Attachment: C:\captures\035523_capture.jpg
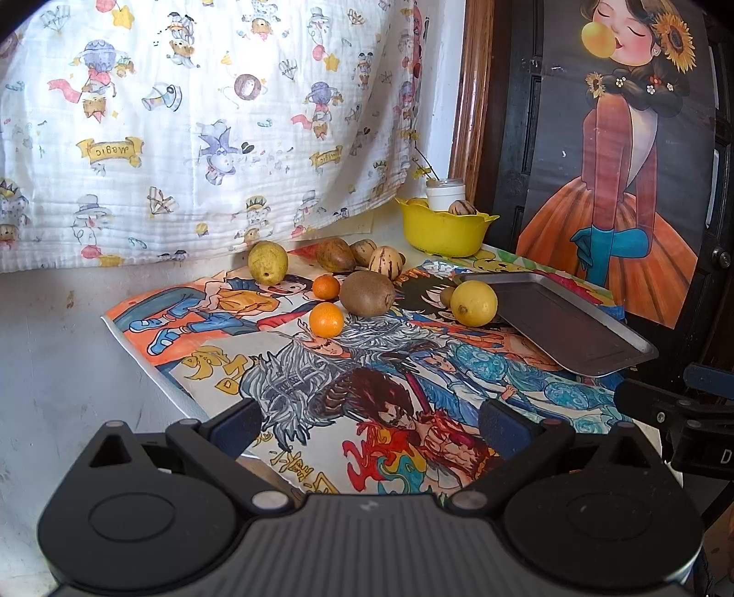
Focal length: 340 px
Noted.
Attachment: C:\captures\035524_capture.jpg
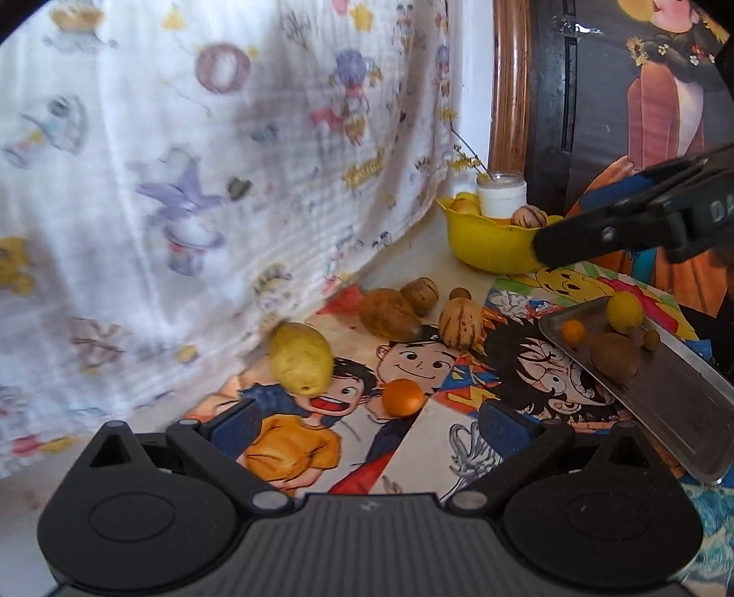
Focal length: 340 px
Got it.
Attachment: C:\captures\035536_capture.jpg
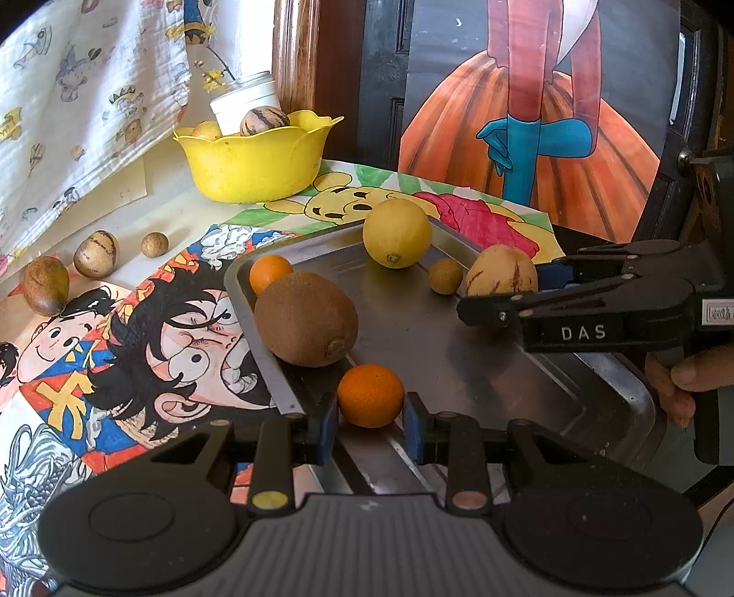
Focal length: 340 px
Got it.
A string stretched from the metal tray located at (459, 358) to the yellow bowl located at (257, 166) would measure 29.1cm.
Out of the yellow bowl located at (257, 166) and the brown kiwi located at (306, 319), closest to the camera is the brown kiwi.
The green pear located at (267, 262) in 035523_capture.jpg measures 5.3cm across.
